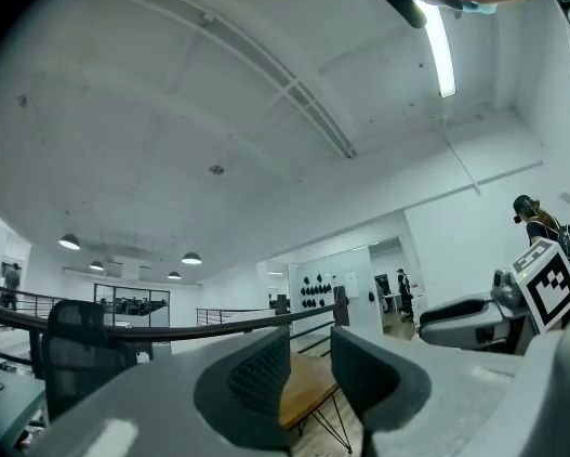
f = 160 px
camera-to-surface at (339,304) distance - 2.2 m
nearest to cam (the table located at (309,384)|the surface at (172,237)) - the table located at (309,384)
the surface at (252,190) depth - 3.7 m
